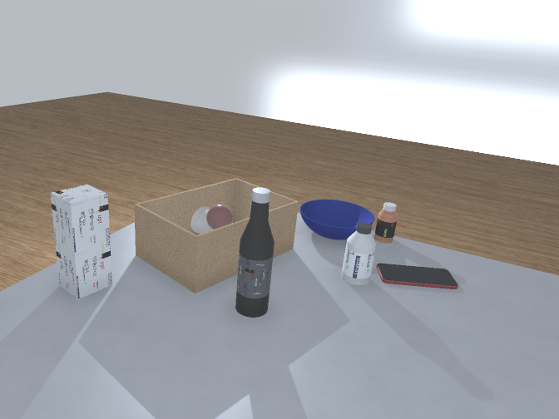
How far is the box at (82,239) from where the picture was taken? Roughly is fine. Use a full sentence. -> The picture puts the box at (82,239) at a depth of 80 cm.
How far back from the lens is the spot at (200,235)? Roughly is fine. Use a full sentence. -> The spot at (200,235) sits 85 cm from the camera.
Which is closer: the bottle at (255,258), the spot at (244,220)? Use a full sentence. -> Checking the bottle at (255,258) against the spot at (244,220), the one with less depth is the bottle at (255,258).
